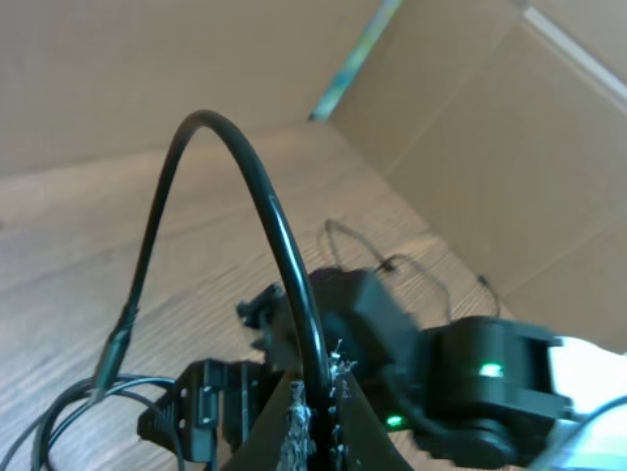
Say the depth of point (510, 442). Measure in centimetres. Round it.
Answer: 24 cm.
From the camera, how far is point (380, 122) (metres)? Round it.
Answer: 0.99 m.
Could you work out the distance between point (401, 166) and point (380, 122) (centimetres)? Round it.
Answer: 11 cm.
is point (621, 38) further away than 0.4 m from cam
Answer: Yes.
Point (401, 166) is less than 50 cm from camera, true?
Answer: No.
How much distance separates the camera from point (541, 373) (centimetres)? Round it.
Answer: 25 cm.
